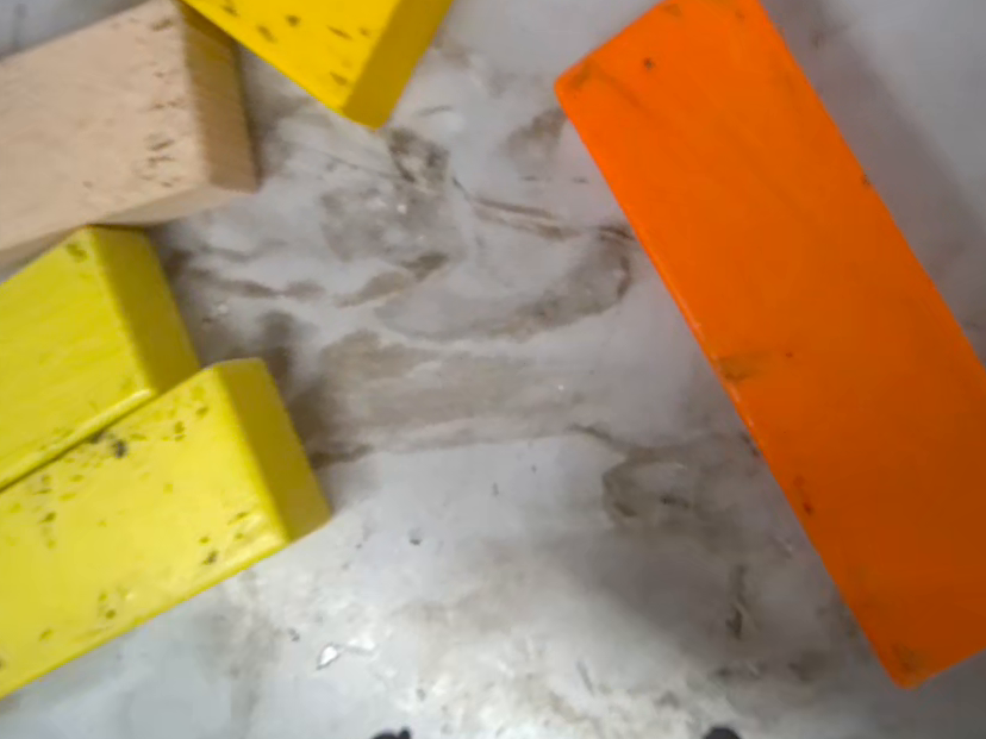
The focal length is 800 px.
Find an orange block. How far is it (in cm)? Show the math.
Pixel: (894, 443)
Edges: (724, 384), (922, 268)
Apparent size = √((922 − 724)² + (384 − 268)²) = 229 px
Real size ≈ 2.8 cm
Distance = focal length × real size ÷ apparent size = 800 × 2.8 ÷ 229 = 9.8 cm
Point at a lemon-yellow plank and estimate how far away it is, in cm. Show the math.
Pixel: (187, 488)
Edges: (37, 472), (123, 632)
Apparent size = √((123 − 37)² + (632 − 472)²) = 182 px
Real size ≈ 2.9 cm
Distance = focal length × real size ÷ apparent size = 800 × 2.9 ÷ 182 = 12.7 cm
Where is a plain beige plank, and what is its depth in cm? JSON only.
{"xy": [100, 126], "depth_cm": 13.2}
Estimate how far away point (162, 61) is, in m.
0.128
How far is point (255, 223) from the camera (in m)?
0.140
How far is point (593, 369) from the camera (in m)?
0.125
